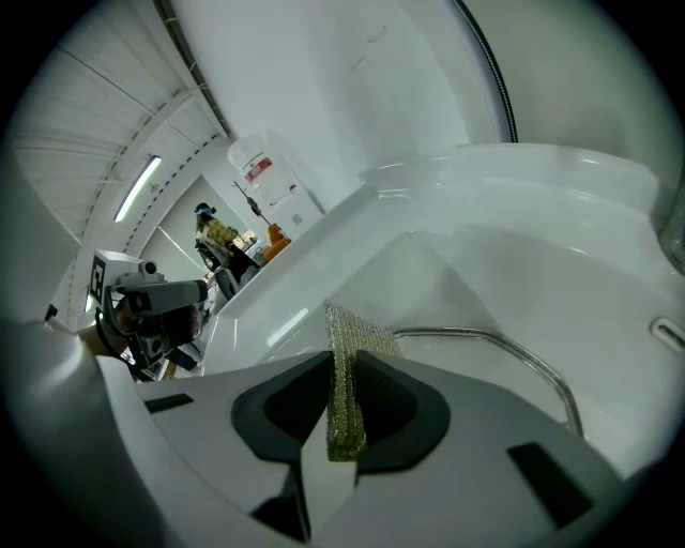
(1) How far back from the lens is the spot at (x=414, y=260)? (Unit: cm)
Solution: 20.1cm
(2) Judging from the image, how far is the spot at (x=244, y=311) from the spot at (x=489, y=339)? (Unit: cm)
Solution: 39.4cm
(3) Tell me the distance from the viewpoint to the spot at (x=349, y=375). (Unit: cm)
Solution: 10.3cm
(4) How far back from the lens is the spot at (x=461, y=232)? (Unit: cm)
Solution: 14.2cm
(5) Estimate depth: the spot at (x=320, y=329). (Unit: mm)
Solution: 191mm
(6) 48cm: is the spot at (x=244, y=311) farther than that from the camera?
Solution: no
